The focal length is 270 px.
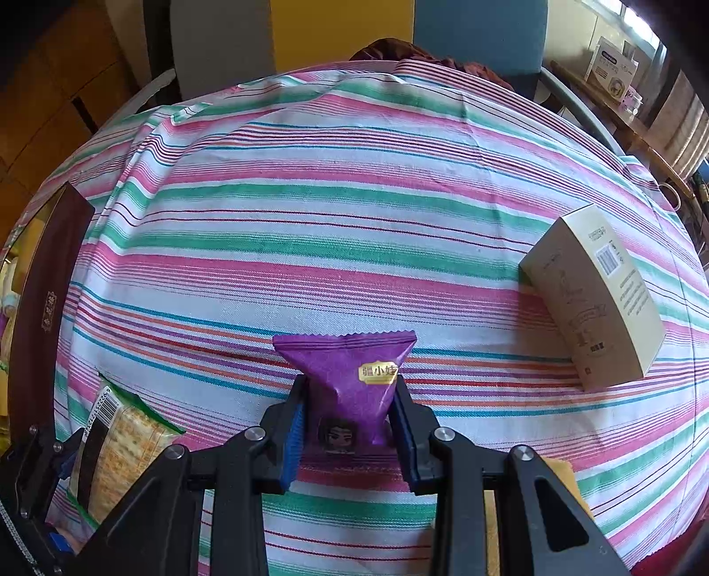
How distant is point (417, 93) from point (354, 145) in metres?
0.100

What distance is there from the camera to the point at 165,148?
8.08 inches

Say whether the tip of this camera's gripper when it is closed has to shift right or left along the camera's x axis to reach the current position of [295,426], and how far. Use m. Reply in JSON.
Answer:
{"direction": "left", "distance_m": 0.019}

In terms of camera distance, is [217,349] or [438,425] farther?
[217,349]

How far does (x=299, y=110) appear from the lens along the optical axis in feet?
0.629

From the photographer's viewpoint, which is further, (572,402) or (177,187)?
(177,187)

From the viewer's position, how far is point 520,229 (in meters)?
0.155

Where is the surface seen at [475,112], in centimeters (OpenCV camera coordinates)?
(12.7, -19.7, 19.8)

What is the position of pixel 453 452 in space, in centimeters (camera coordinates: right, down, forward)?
(3.1, 4.2, 6.7)

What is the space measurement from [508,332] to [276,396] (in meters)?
0.125

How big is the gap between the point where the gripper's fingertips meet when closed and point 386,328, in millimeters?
32

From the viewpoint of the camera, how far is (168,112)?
0.774 ft

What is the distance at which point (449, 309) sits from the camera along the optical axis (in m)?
0.136

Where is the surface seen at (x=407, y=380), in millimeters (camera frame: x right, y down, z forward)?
(28, 34, 123)

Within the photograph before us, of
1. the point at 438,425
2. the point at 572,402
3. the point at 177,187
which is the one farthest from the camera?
the point at 177,187

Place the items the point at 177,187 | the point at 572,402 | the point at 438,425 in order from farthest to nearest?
the point at 177,187
the point at 572,402
the point at 438,425

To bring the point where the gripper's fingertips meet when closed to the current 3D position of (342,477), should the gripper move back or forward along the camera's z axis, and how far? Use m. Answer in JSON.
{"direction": "back", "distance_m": 0.023}

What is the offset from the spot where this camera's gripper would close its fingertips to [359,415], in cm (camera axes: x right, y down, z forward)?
(0.3, 0.2, -3.7)

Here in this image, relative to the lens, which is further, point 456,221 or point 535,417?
point 456,221

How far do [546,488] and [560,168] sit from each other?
0.921 ft

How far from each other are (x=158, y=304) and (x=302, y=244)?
9.7cm

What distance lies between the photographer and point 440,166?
17.5 cm

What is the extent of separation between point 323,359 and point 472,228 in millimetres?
124

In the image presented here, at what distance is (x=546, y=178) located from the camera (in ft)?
0.579

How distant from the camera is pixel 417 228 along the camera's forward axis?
155 mm

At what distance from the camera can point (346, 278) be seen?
0.468ft

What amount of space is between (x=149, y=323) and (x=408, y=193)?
0.605ft
